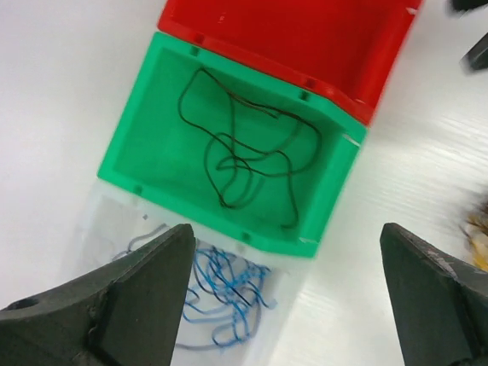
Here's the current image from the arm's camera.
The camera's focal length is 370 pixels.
- L/R of the green plastic bin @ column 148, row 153 w.r.t. gripper: left
- the green plastic bin forward offset from fingertips along the approach axis: 14.0 cm
